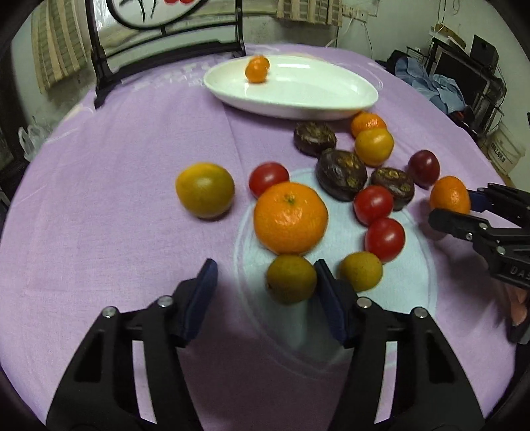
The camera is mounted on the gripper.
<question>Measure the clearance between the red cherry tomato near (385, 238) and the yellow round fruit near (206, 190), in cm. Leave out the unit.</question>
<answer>9</answer>
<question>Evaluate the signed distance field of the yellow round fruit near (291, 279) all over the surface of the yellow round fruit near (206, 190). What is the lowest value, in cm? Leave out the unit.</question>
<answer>5</answer>
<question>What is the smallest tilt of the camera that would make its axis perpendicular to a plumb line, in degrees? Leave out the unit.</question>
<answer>58</answer>
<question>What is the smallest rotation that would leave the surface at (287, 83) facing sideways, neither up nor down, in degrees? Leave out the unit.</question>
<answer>89</answer>
